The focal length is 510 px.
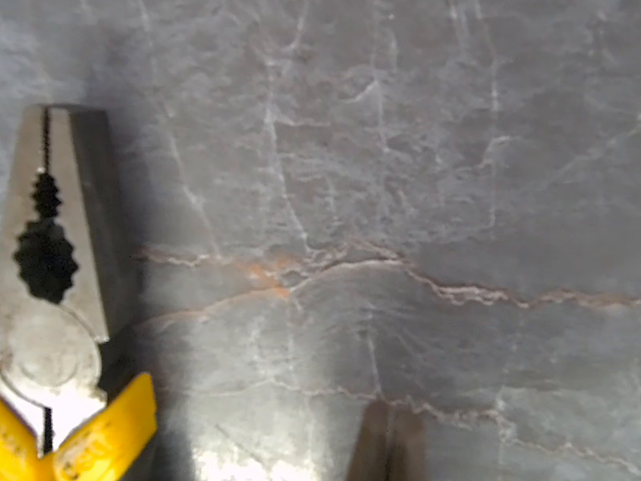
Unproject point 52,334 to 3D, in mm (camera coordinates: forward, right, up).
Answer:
(104, -51, -17)

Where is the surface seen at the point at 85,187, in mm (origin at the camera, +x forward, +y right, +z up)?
(98, -43, 9)

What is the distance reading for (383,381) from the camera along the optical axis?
114mm

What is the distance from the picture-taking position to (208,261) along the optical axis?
4.42 inches

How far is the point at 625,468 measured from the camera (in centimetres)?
11.2

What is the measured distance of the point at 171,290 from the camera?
0.377ft

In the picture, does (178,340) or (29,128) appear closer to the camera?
(29,128)

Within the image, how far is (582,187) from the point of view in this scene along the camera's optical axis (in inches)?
3.89

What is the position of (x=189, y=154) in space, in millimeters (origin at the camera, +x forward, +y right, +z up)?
(107, -26, 17)

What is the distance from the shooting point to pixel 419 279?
10.7 cm

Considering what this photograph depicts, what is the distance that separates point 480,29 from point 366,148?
0.099ft

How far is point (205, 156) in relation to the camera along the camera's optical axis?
4.21 inches

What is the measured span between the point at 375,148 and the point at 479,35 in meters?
0.03

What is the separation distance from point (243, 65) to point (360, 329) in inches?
2.22

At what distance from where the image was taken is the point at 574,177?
9.9 cm

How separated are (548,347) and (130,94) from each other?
0.10 meters

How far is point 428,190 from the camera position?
10.3 cm

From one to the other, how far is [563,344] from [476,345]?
0.02 m

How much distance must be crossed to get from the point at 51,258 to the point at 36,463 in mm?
41
